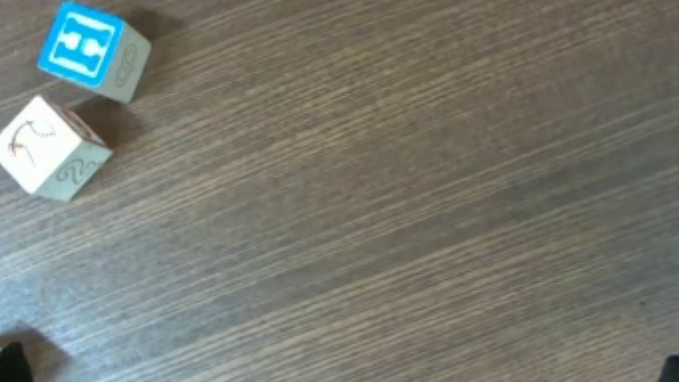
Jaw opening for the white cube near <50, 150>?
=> 37 millimetres
